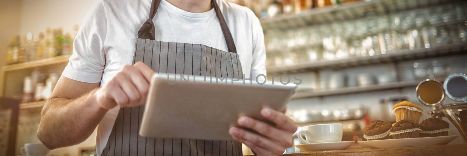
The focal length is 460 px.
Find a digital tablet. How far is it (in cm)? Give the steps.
Location: (206, 106)
Opposite edges: (143, 114), (292, 93)
Apparent span = sqrt((292 - 143)**2 + (114 - 93)**2) = 150 px
Real span ~ 27.5 cm
Depth = focal length * real span / apparent span = 460 * 27.5 / 150 = 84.3 cm
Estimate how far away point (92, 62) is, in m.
1.160
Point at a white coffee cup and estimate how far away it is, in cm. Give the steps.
Location: (321, 133)
Opposite edges: (297, 135), (342, 131)
Apparent span = sqrt((342 - 297)**2 + (135 - 131)**2) = 45 px
Real span ~ 11.3 cm
Depth = focal length * real span / apparent span = 460 * 11.3 / 45 = 115.5 cm
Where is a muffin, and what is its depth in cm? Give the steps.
Location: (405, 130)
Opposite edges: (389, 131), (421, 130)
Apparent span = sqrt((421 - 389)**2 + (131 - 130)**2) = 32 px
Real span ~ 7.3 cm
Depth = focal length * real span / apparent span = 460 * 7.3 / 32 = 104.9 cm
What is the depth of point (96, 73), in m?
1.175
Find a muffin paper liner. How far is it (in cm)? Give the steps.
Location: (404, 131)
Opposite edges: (389, 134), (421, 129)
Apparent span = sqrt((421 - 389)**2 + (134 - 129)**2) = 32 px
Real span ~ 7.4 cm
Depth = focal length * real span / apparent span = 460 * 7.4 / 32 = 106.4 cm
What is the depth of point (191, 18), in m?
1.301
